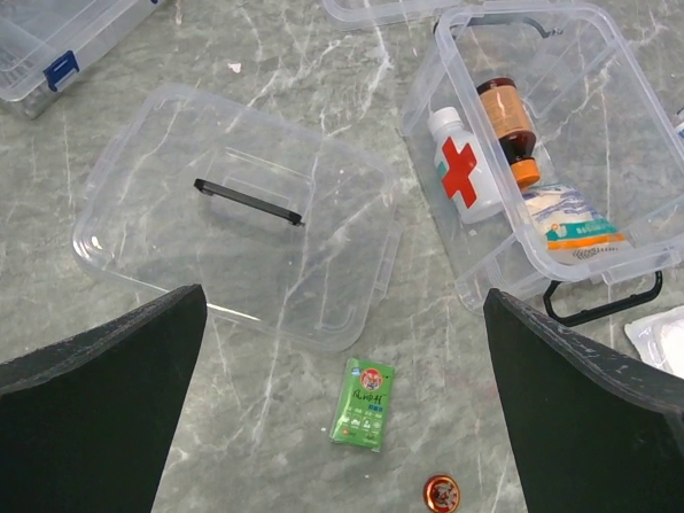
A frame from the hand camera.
After mirroring the image horizontally, which of the two has the larger x coordinate, the green sachet at x=366, y=387 or the brown bottle at x=498, y=91?
Answer: The green sachet
If I want a cropped picture showing the green sachet at x=366, y=387 without the brown bottle at x=498, y=91, should I cut from the right or left side?
Answer: Right
Left or right: which direction should I push the white bottle at x=467, y=185 to close its gap with the photo's centre line?
Answer: Left
